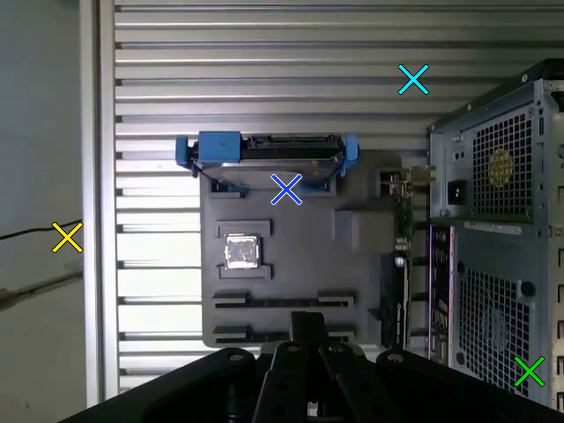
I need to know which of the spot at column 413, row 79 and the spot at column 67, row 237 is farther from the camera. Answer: the spot at column 67, row 237
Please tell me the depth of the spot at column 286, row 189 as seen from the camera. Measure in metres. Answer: 0.366 metres
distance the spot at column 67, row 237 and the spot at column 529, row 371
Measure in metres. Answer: 1.309 metres
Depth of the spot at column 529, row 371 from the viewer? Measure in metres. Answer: 0.227 metres
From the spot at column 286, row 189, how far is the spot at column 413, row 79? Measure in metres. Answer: 0.184 metres
